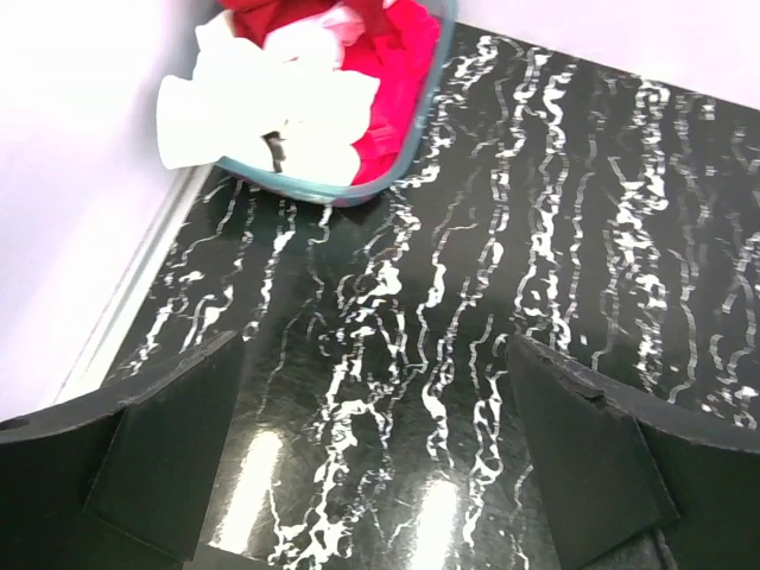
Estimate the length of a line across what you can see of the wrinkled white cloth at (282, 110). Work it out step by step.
Actual span ≈ 20.5 cm
Edges: (162, 81), (366, 130)
Span in pixels = sqrt((366 - 162)^2 + (130 - 81)^2) = 210 px
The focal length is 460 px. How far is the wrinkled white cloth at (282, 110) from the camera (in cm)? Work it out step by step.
Depth = focal length * actual span / span in pixels = 460 * 20.5 / 210 = 44.9 cm
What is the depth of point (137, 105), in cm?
44.0
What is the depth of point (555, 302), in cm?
51.0
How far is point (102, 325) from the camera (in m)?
0.46
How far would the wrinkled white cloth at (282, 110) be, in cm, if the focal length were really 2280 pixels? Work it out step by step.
Depth = focal length * actual span / span in pixels = 2280 * 20.5 / 210 = 222.6 cm
